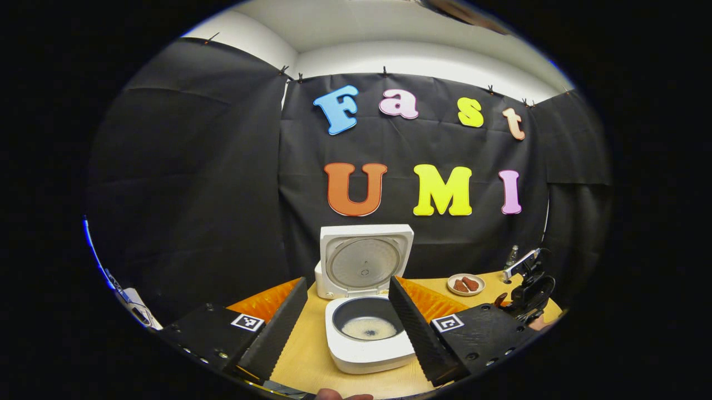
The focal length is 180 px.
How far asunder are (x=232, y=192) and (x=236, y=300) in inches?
21.51

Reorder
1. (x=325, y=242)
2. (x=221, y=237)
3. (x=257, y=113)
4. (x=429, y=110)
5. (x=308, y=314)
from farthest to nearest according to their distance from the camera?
(x=429, y=110) → (x=257, y=113) → (x=221, y=237) → (x=308, y=314) → (x=325, y=242)

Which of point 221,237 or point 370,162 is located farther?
point 370,162

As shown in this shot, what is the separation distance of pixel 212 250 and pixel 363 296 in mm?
583

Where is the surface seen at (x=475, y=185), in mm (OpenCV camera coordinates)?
(650, -101, 791)

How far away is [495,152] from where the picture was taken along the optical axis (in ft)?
2.429

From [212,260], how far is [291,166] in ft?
2.133

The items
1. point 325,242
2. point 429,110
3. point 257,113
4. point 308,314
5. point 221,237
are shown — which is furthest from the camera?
point 429,110

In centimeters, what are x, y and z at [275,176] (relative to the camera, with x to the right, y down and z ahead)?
(-40.2, -14.8, 83.6)

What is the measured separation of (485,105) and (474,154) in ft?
1.392

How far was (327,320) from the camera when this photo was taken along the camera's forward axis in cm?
32.6

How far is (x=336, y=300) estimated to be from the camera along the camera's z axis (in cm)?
41.8

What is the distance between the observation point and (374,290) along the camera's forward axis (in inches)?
17.58

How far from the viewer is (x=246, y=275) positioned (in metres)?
0.625

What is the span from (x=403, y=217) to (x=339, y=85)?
934 mm

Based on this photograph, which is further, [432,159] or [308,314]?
[432,159]

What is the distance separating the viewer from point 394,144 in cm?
85.0

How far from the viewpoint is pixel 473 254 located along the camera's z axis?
79.8 centimetres

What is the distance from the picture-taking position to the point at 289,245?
0.890 metres

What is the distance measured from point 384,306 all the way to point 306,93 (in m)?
1.226

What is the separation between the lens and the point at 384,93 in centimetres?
81.2

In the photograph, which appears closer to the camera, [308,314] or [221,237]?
[308,314]

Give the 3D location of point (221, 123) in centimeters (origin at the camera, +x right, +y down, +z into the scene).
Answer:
(-54.4, -36.8, 50.0)
